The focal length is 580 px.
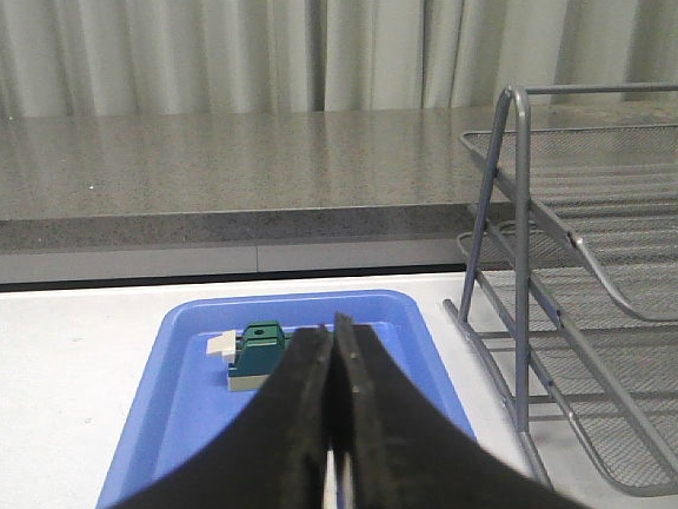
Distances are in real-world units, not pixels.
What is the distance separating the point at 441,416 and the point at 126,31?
130.3cm

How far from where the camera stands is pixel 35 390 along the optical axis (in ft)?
1.768

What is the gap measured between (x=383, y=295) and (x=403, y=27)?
2.514 feet

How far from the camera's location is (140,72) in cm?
122.8

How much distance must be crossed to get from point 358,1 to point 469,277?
32.20 inches

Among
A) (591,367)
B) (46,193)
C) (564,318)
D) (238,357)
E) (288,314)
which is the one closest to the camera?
(591,367)

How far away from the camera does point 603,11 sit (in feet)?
4.023

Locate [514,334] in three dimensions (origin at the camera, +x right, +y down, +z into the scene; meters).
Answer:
(0.142, 0.064, 0.472)

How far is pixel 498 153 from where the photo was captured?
495 mm

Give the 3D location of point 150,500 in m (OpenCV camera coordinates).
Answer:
(-0.020, 0.026, 0.062)

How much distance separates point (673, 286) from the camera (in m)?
0.386

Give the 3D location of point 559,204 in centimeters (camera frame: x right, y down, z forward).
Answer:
(19.9, -4.5, 52.4)

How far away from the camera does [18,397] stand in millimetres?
530

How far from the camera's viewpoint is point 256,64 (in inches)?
47.72

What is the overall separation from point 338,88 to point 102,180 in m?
0.605

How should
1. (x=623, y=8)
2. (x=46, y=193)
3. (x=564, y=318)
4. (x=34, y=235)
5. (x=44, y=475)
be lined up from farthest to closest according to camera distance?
1. (x=623, y=8)
2. (x=46, y=193)
3. (x=34, y=235)
4. (x=44, y=475)
5. (x=564, y=318)

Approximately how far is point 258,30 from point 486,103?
52.8cm

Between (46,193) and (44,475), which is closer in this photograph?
(44,475)

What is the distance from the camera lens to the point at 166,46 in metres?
1.167

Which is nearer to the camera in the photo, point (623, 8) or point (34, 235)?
point (34, 235)

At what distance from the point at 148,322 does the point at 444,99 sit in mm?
874

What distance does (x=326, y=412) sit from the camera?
102 millimetres

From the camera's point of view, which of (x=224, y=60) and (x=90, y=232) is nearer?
(x=90, y=232)
